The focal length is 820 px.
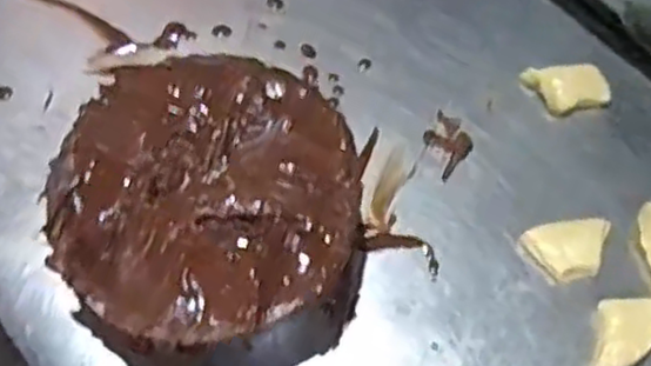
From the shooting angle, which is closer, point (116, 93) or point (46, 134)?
point (116, 93)

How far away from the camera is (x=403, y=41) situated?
2.024ft

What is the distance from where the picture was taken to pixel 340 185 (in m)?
0.474

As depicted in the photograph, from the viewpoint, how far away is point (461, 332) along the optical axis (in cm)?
51.1

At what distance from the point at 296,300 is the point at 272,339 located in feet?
0.200

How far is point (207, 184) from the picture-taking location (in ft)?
1.543

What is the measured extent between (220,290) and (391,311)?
12.1 cm

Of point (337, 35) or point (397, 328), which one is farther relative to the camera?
point (337, 35)

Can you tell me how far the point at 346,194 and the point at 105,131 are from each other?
0.498ft

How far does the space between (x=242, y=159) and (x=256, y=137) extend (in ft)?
0.056

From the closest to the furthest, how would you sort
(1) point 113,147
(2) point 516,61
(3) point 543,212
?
(1) point 113,147 < (3) point 543,212 < (2) point 516,61

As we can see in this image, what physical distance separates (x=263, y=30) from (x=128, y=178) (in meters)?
0.180

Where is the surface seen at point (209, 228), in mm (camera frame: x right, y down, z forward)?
(-65, 26, 460)

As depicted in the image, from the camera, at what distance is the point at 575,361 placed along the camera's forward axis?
19.81 inches

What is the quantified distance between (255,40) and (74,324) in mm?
240

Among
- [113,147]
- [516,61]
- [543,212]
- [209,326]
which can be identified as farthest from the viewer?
[516,61]

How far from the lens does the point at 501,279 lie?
52.8 centimetres

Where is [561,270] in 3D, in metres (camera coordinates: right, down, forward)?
(0.148, 0.055, 0.529)

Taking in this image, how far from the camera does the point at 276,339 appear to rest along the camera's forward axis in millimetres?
499

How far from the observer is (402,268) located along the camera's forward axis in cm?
52.7

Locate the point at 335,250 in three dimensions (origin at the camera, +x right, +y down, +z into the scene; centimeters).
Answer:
(0.5, 3.8, 46.6)

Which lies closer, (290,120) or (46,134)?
(290,120)

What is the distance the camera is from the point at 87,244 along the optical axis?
0.464 m
